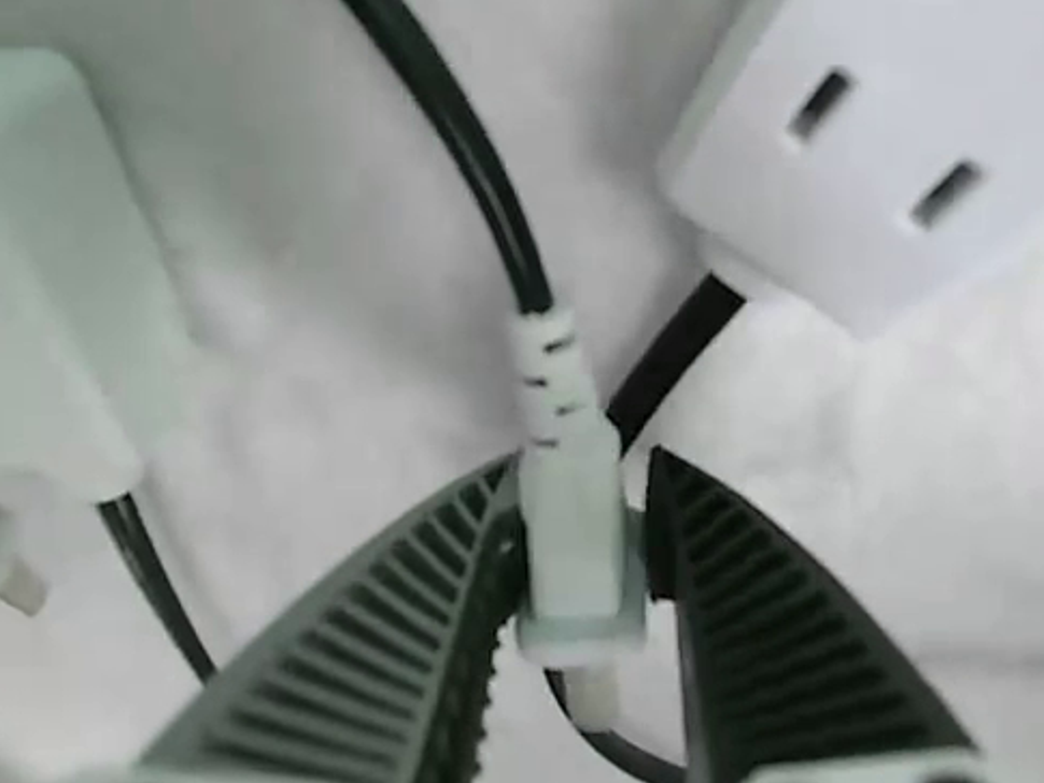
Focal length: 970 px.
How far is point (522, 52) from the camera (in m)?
0.114
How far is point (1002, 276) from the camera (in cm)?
12.1
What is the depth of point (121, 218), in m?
0.127
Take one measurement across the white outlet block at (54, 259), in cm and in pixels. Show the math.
Real size: about 5.8 cm
Opposite edges: (54, 54), (54, 478)
Size in pixels = 478 - 54 = 424 px
